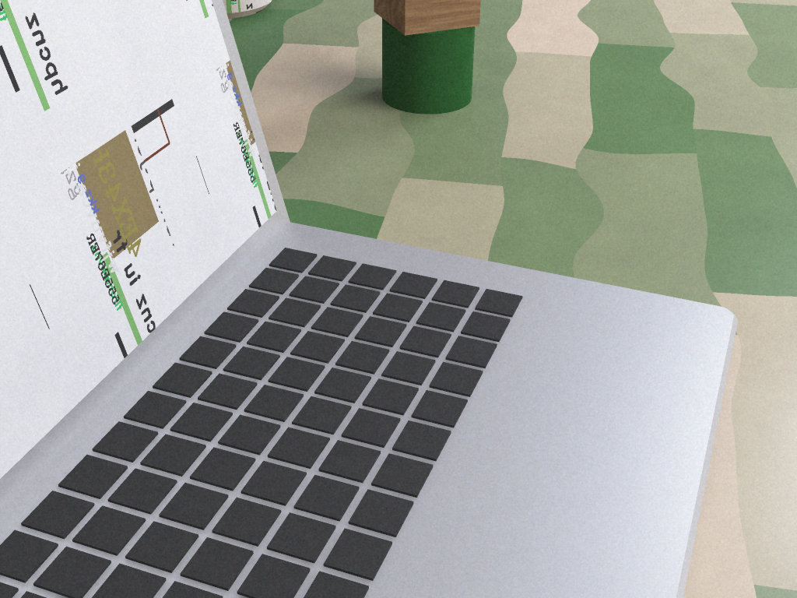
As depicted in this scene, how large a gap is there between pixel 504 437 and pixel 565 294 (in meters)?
0.100

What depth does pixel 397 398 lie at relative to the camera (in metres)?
0.385

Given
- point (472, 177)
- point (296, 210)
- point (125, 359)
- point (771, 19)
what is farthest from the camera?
point (771, 19)

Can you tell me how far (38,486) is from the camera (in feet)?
1.132

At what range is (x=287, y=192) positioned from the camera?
552 mm

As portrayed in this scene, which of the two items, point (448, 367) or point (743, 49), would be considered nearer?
point (448, 367)

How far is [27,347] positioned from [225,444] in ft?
0.239

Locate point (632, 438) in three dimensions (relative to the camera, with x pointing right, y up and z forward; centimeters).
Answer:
(8.2, -4.9, 36.8)

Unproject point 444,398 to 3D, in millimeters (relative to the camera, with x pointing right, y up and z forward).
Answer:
(17, -36, 385)

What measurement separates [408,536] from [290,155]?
31.2 cm

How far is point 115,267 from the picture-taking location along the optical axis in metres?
0.387

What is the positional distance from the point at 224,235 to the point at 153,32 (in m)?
0.089

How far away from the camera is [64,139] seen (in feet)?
1.197

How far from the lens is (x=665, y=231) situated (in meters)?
0.520

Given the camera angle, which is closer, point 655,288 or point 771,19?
point 655,288

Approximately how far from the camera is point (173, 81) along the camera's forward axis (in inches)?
16.59

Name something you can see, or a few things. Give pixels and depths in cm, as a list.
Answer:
- cylinder (427,69): 62.7 cm

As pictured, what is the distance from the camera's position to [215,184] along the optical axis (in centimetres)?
44.6
